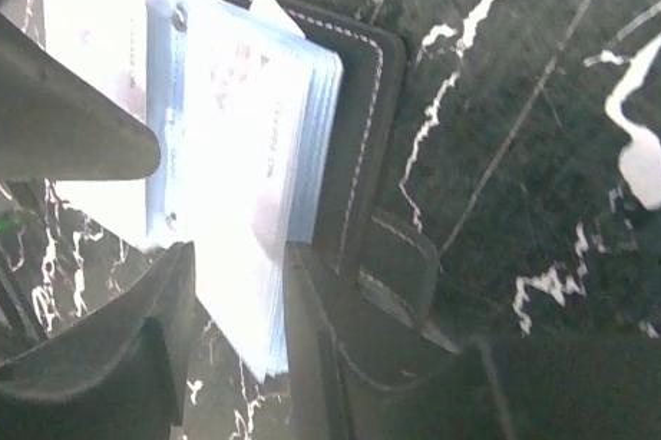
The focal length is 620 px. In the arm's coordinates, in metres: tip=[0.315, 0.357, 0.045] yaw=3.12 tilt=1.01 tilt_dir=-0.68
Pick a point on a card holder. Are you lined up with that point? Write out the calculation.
Card holder: pixel (369, 50)
Where the gripper would land, going straight down: (317, 223)
Error right in the image ≈ 0.017 m
Error up in the image ≈ 0.047 m
Image right, in the arm's axes = (cos(yaw), sin(yaw)) = (cos(3.12), sin(3.12)) = (-1.000, 0.022)
Image up, in the arm's axes = (-sin(yaw), cos(yaw)) = (-0.022, -1.000)
Move = error right · image right + error up · image up = 0.017 · (-1.000, 0.022) + 0.047 · (-0.022, -1.000) = (-0.018, -0.047) m
Target = tip + move = (0.315, 0.357) + (-0.018, -0.047) = (0.297, 0.310) m
Length of the move = √((-0.018)² + (-0.047)²) = 0.050 m
Lined up (within 0.02 m)? 0.050 ≥ 0.02, so no
